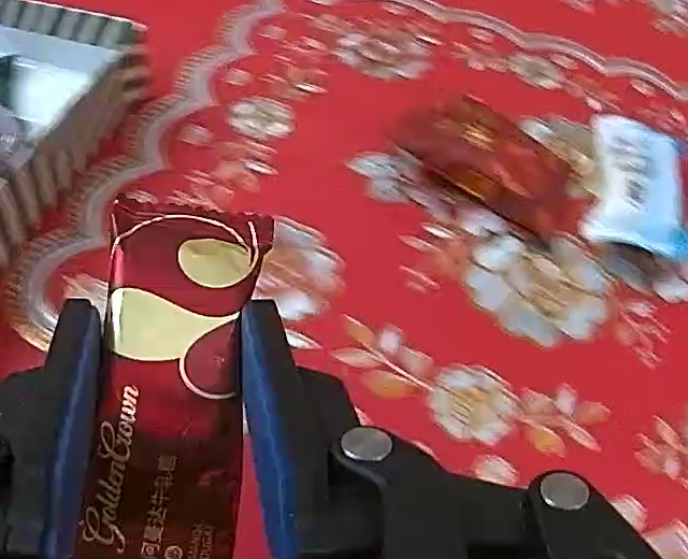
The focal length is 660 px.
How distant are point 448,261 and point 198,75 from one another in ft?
0.491

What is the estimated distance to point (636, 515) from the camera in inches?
7.85

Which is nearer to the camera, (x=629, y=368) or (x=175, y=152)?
(x=629, y=368)

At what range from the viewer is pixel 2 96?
0.856ft

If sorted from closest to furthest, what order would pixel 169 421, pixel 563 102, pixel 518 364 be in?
pixel 169 421 → pixel 518 364 → pixel 563 102

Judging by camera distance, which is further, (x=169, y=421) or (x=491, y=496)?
(x=169, y=421)

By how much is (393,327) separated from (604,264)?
0.097m

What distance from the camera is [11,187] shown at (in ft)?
0.680

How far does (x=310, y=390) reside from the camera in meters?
0.100

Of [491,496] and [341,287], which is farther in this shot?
[341,287]

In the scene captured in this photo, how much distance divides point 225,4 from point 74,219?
16.8 cm

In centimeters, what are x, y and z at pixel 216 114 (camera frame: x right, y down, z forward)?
(-5.6, -7.3, 28.4)

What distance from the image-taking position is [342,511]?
3.17 inches

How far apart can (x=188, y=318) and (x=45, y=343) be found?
114 millimetres

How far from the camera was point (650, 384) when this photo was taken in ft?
0.753

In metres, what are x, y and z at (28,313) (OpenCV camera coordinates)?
(-0.109, 0.015, 0.214)

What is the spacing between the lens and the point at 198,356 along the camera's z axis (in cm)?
11.8

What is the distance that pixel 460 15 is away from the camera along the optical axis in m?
0.357

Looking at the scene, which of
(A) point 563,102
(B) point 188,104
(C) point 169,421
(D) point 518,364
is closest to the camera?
(C) point 169,421

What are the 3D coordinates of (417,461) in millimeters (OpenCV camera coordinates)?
(10, 24, 85)

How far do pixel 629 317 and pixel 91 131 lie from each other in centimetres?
23.0

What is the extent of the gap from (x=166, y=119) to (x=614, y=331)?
0.210 metres

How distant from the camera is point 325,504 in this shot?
0.081m
